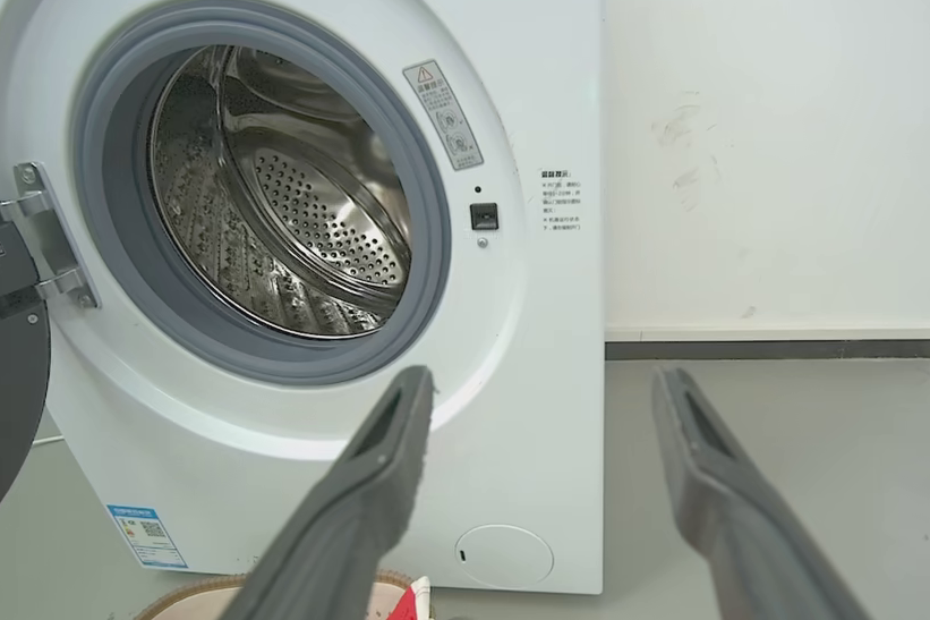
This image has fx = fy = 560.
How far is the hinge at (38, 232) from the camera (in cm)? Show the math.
Actual size ~ 11.6 cm
Endpoints: (13, 171), (64, 293)
Apparent size = sqrt((64 - 13)**2 + (293 - 171)**2) = 132 px
Depth = focal length * actual size / apparent size = 560 * 11.6 / 132 = 49.2 cm
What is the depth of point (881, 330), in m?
1.071
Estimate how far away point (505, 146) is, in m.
0.430
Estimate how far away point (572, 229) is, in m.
0.443
